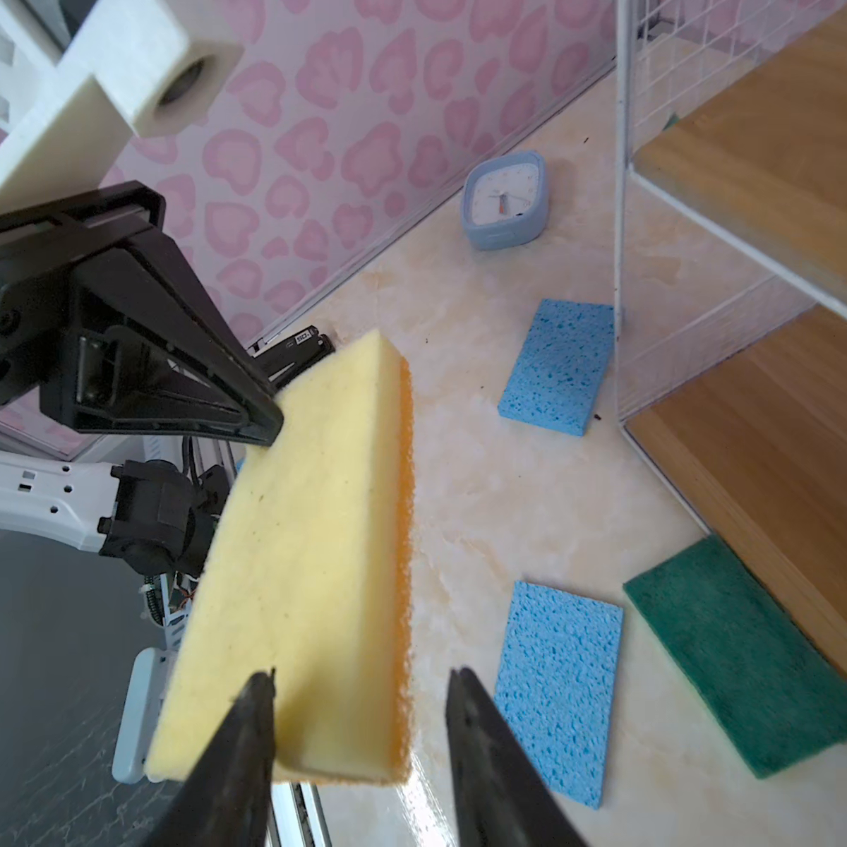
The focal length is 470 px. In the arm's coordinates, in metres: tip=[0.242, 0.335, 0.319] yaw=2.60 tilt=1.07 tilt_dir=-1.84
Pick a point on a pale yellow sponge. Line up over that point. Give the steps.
Pale yellow sponge: pixel (302, 592)
Going straight down, the gripper lands at: (359, 696)
Gap right in the image ~ -0.017 m
Gap up in the image ~ 0.021 m
Image right, in the arm's axes = (cos(yaw), sin(yaw)) = (cos(2.60), sin(2.60)) = (-0.857, 0.516)
Image up, in the arm's axes = (-sin(yaw), cos(yaw)) = (-0.516, -0.857)
Move = gap right * image right + gap up * image up = -0.017 * (-0.857, 0.516) + 0.021 * (-0.516, -0.857) = (0.004, -0.027) m
New position = tip + move = (0.242, 0.335) + (0.004, -0.027) = (0.246, 0.308) m
Distance to move = sqrt(0.004**2 + (-0.027)**2) = 0.027 m
Lined up already (within 0.02 m)? 0.027 >= 0.02, so no
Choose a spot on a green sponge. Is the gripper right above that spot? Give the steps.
Green sponge: pixel (782, 701)
Going straight down, the gripper lands at: (359, 696)
Gap right in the image ~ 0.129 m
Gap up in the image ~ 0.010 m
Image right, in the arm's axes = (cos(yaw), sin(yaw)) = (cos(2.60), sin(2.60)) = (-0.857, 0.516)
Image up, in the arm's axes = (-sin(yaw), cos(yaw)) = (-0.516, -0.857)
Move = gap right * image right + gap up * image up = 0.129 * (-0.857, 0.516) + 0.010 * (-0.516, -0.857) = (-0.116, 0.058) m
New position = tip + move = (0.242, 0.335) + (-0.116, 0.058) = (0.126, 0.393) m
Distance to move = sqrt((-0.116)**2 + 0.058**2) = 0.130 m
Lined up (within 0.02 m)? 0.130 >= 0.02, so no
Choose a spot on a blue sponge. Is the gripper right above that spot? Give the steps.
Blue sponge: pixel (561, 645)
Going straight down, the gripper lands at: (359, 696)
Gap right in the image ~ 0.015 m
Gap up in the image ~ 0.045 m
Image right, in the arm's axes = (cos(yaw), sin(yaw)) = (cos(2.60), sin(2.60)) = (-0.857, 0.516)
Image up, in the arm's axes = (-sin(yaw), cos(yaw)) = (-0.516, -0.857)
Move = gap right * image right + gap up * image up = 0.015 * (-0.857, 0.516) + 0.045 * (-0.516, -0.857) = (-0.036, -0.031) m
New position = tip + move = (0.242, 0.335) + (-0.036, -0.031) = (0.206, 0.304) m
Distance to move = sqrt((-0.036)**2 + (-0.031)**2) = 0.048 m
Lined up (within 0.02 m)? 0.048 >= 0.02, so no
